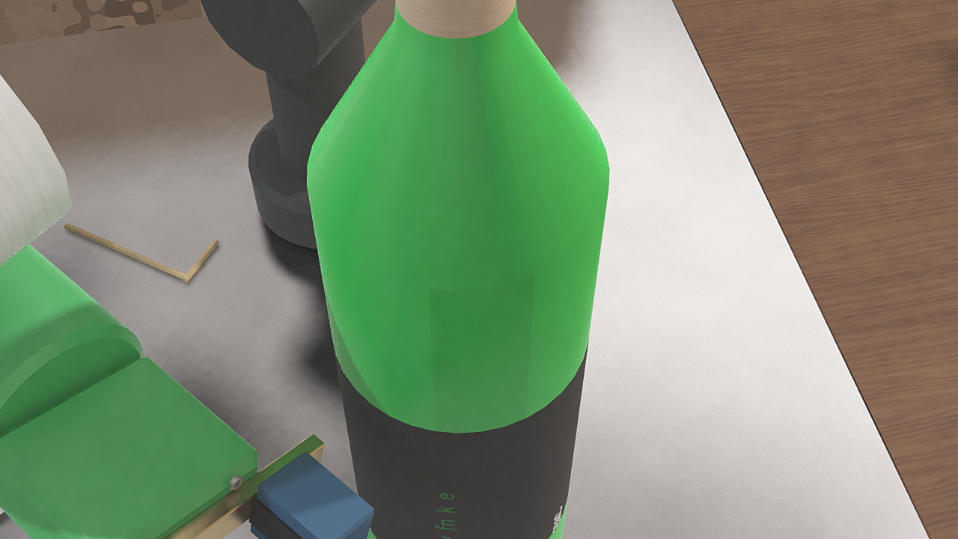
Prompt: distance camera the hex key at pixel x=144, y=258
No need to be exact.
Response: approximately 62 centimeters

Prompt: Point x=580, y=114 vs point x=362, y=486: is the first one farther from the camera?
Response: nope

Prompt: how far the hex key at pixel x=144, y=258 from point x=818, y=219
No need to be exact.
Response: approximately 143 centimeters

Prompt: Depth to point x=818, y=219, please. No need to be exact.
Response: approximately 187 centimeters

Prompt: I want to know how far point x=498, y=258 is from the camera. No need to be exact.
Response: approximately 32 centimeters

